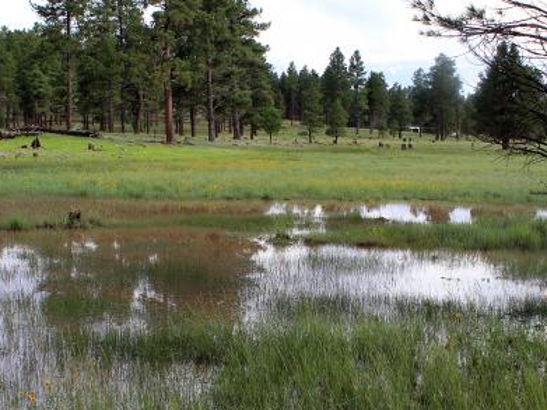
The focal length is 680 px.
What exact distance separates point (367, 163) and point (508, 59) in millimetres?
38429

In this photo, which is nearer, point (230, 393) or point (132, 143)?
point (230, 393)

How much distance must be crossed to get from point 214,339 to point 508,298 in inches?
234

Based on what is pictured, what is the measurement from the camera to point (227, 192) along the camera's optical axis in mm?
30449

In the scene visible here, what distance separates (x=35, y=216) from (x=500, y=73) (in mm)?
17018

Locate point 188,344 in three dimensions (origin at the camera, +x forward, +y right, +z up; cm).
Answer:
(875, -111, -181)

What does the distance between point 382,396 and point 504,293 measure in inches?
283

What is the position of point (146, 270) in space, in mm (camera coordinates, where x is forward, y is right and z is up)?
(14928, -2803, -1452)

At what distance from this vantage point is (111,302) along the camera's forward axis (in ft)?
38.6

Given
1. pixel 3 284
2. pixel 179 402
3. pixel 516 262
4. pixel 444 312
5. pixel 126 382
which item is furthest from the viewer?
pixel 516 262

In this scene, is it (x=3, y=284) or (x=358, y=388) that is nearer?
(x=358, y=388)

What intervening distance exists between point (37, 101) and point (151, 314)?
67.1 meters

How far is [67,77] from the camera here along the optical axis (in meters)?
69.3

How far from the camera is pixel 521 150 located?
33.0ft

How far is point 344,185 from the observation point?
3408 centimetres

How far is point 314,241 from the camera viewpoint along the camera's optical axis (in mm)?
19595

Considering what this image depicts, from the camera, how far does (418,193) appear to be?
3211cm

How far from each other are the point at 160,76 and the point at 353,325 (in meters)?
49.4

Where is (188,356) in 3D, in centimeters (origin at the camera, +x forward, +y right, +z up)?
(843, -107, -189)

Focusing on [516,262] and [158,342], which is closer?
[158,342]

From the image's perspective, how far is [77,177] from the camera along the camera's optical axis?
111 feet

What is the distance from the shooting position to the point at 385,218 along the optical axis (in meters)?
23.9

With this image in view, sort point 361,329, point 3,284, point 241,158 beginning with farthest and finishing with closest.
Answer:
point 241,158 → point 3,284 → point 361,329
